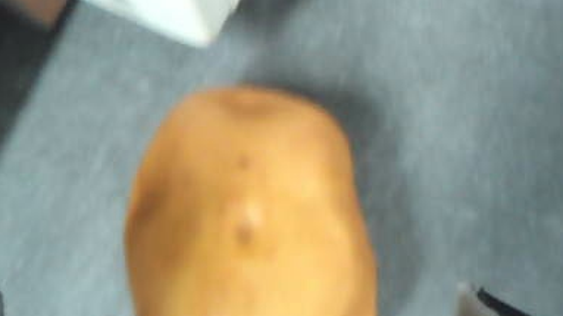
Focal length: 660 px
- Euclidean distance to the potato located at (252,271) from fingertips: 1.2 cm
